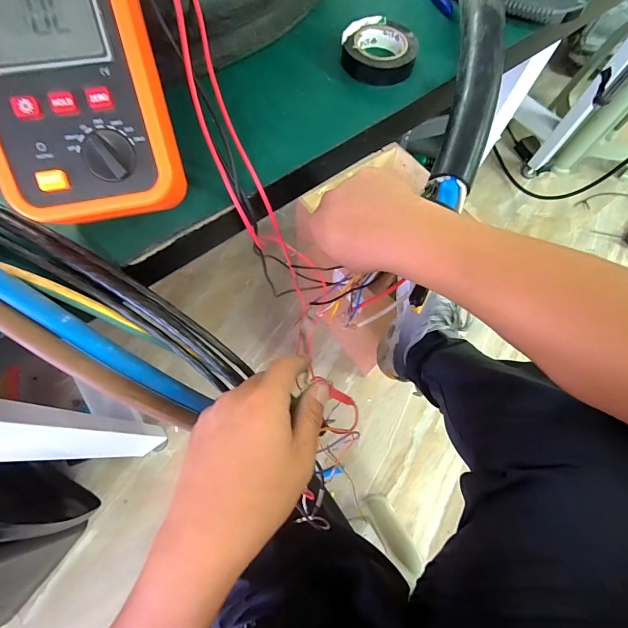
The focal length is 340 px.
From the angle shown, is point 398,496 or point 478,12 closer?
point 478,12

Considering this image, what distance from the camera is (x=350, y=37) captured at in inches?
13.20

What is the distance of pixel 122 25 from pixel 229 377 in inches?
9.09

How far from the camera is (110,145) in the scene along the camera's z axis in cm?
20.6

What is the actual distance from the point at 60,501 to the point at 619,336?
1.013m

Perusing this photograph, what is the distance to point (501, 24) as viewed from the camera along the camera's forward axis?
1.056 ft

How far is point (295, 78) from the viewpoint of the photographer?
33.4 cm

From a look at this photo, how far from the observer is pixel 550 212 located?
1.392 metres

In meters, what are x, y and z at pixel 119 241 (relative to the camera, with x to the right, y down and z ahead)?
(-0.148, -0.055, 0.261)

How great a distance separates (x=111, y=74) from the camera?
0.201m

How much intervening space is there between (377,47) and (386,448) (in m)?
0.955

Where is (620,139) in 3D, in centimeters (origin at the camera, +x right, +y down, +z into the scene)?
(142.7, -81.2, 161.3)

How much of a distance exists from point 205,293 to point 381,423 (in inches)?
28.27

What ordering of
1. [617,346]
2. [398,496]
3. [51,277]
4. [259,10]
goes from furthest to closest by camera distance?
[398,496], [259,10], [51,277], [617,346]

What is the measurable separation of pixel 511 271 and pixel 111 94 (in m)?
0.259

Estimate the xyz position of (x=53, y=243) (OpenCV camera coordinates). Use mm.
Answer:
(-181, -49, 238)

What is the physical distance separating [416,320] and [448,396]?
166mm

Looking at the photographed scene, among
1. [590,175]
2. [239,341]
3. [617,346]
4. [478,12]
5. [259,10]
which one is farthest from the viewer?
[590,175]

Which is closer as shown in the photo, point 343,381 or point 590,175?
point 343,381

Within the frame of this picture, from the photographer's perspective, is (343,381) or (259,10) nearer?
(259,10)

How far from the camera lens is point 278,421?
0.200 m

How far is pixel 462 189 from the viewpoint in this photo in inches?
12.19

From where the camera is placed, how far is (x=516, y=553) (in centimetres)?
24.4
